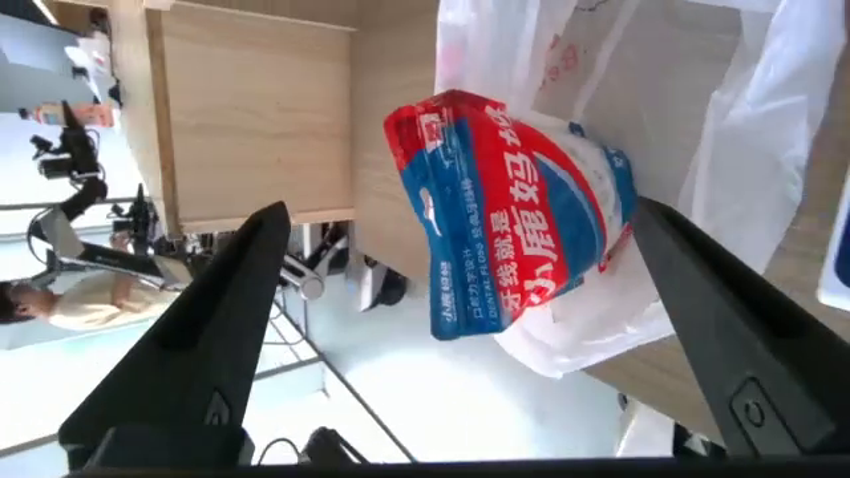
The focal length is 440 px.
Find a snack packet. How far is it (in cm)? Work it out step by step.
Pixel: (521, 193)
Edges: (496, 101), (543, 302)
Apparent span = √((543 − 496)² + (302 − 101)²) = 206 px
Real span ≈ 13.3 cm
Distance = focal length × real span / apparent span = 440 × 13.3 / 206 = 28.4 cm
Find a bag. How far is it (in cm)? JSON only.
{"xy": [692, 80], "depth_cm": 26.6}
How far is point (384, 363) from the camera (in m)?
2.269
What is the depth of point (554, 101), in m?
0.348
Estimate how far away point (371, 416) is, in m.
2.413
